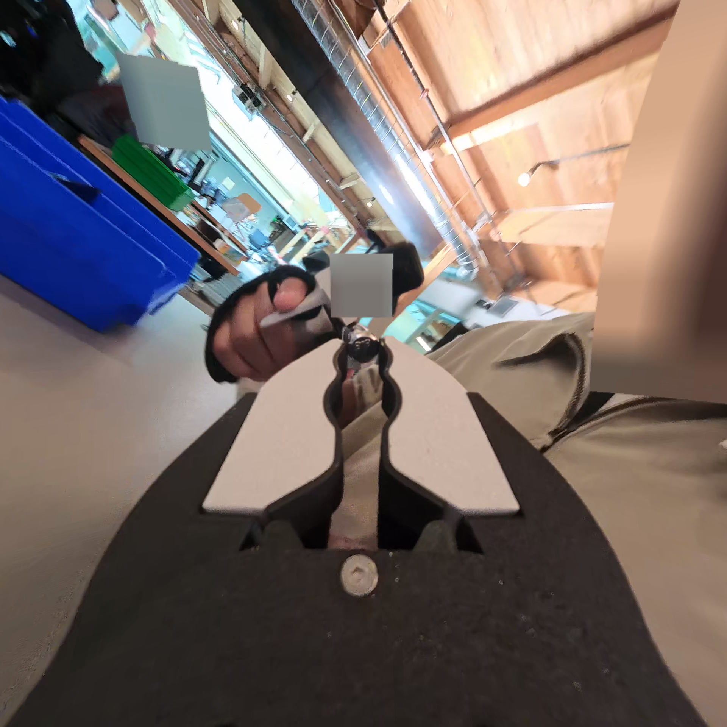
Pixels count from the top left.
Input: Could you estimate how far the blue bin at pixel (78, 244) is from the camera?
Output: Around 0.277 meters.
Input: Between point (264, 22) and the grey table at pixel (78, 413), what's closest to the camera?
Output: The grey table at pixel (78, 413).
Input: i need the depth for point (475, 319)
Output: Around 4.771 meters.
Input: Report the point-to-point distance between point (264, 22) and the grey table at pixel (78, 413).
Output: Around 4.572 meters.
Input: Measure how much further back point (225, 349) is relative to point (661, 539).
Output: Around 0.064 meters.
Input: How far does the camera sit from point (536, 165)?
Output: Around 3.024 meters.
